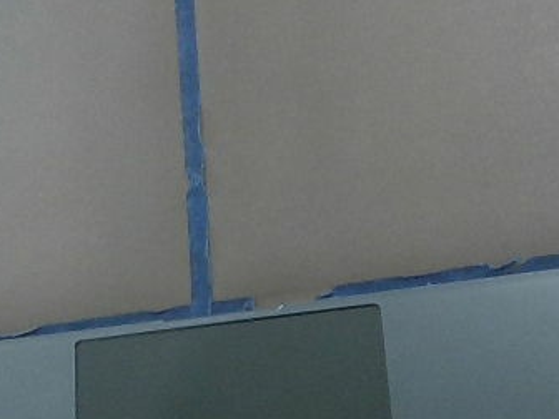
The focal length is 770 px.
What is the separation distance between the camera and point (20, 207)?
383 millimetres

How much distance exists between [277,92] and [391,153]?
63mm

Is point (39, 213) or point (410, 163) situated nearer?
point (410, 163)

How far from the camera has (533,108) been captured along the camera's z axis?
315 mm

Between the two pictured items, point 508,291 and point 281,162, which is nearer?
point 508,291

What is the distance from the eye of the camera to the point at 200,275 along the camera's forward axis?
0.344m

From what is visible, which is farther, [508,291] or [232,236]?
[232,236]

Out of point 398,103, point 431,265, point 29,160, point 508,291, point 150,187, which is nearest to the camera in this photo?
point 508,291

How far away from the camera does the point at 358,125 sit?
338 mm

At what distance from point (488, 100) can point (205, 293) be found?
0.148 m

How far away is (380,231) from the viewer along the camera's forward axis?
0.323 metres

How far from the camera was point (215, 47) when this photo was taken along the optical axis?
0.371 m

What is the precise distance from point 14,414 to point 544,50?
27.9 centimetres

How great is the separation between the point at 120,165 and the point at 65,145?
0.109 feet

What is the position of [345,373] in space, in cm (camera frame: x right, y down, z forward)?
(2.6, 6.5, 30.4)

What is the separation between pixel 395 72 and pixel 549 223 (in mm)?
95

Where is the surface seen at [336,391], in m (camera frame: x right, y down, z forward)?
(0.023, 0.072, 0.303)

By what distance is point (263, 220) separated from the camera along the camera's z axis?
34.1 centimetres

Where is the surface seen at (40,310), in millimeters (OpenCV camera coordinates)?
(-110, 47, 365)

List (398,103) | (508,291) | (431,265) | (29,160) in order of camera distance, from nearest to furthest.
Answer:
(508,291), (431,265), (398,103), (29,160)

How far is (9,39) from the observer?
41.2cm

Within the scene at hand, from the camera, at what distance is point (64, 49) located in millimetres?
399

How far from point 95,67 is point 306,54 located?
0.358 ft
